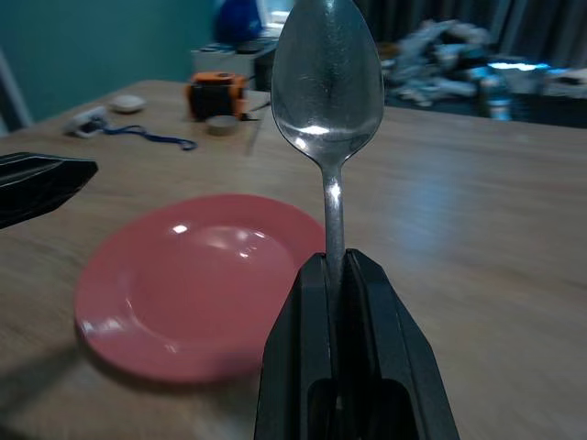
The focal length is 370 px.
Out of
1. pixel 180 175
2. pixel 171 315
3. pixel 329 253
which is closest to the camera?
pixel 329 253

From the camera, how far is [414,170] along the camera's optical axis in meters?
0.475

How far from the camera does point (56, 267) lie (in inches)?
12.74

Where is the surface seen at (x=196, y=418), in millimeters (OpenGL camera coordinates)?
(-55, -115, -214)

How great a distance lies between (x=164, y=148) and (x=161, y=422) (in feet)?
1.320

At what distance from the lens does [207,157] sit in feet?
1.666

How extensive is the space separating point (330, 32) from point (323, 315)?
10.1cm

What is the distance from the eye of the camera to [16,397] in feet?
0.740

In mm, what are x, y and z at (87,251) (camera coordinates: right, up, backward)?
(-189, -31, -343)

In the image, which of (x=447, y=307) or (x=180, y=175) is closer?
(x=447, y=307)

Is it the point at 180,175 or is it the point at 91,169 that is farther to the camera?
the point at 180,175

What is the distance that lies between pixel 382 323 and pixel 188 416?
186mm

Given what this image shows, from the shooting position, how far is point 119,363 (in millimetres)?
241

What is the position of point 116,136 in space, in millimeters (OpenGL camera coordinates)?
(-271, 127, -573)

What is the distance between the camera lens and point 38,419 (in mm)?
215

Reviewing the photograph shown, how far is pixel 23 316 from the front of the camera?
0.275m

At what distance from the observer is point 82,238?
1.177 feet

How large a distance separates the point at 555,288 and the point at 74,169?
35.3 cm

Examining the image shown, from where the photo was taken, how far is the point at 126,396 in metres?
0.225

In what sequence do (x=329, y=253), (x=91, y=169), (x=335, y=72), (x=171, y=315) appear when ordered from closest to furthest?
(x=329, y=253) → (x=335, y=72) → (x=91, y=169) → (x=171, y=315)

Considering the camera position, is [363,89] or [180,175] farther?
[180,175]

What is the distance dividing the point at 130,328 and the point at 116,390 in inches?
1.86

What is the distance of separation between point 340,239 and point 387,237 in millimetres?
265
